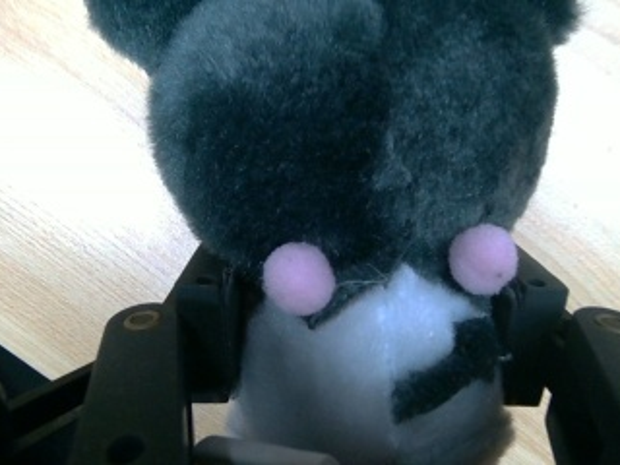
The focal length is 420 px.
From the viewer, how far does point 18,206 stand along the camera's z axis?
15.7cm

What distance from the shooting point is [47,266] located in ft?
0.53

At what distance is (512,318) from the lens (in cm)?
7.6

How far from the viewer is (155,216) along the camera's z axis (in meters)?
0.16

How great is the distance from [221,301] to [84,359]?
0.12m

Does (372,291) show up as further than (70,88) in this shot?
No

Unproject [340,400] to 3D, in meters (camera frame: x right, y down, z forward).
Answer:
(0.005, 0.028, 0.071)

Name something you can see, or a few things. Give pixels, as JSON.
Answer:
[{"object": "small grey plush toy", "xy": [361, 157]}]

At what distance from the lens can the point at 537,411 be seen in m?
0.16

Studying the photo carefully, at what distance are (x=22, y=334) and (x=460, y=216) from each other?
6.77 inches

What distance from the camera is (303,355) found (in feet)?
0.24

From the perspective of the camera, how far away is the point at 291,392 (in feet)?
0.24

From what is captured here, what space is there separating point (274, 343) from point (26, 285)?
0.436 feet

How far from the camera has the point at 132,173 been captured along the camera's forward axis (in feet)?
0.51

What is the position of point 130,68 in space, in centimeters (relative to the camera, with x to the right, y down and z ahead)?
(-6.4, -5.9, 15.1)

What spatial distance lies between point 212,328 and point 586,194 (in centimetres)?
14.1

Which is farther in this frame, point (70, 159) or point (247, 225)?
point (70, 159)
